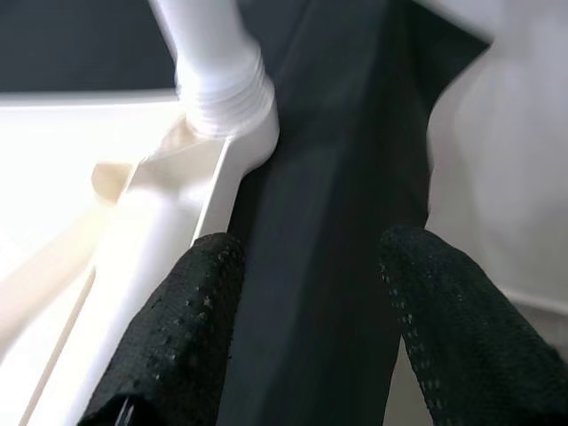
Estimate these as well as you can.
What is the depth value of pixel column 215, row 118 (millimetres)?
around 191 mm
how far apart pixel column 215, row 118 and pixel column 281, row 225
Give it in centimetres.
around 6.7 cm
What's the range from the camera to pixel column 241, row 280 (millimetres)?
around 98 mm
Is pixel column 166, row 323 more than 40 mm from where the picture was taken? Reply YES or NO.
YES
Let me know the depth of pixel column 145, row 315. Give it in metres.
around 0.066 m
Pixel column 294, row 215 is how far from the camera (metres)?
around 0.199 m
